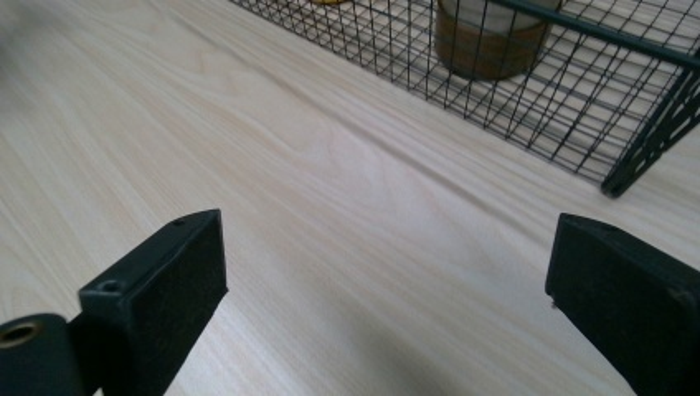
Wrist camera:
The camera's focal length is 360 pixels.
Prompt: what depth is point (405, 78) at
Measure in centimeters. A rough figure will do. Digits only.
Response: 23

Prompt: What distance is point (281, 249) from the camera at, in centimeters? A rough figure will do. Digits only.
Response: 19

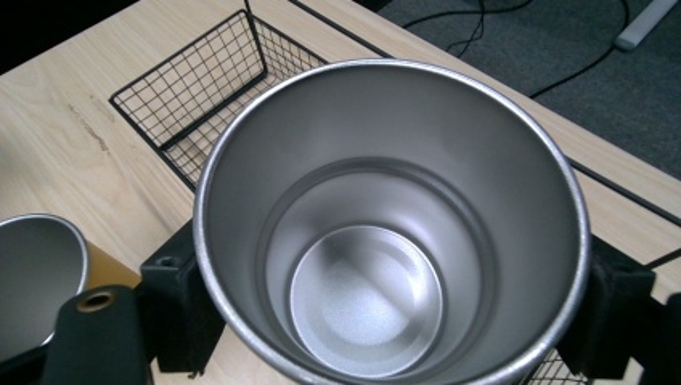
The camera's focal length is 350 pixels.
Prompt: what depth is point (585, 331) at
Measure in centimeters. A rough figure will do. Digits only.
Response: 6

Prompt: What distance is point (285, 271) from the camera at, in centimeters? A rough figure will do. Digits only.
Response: 10

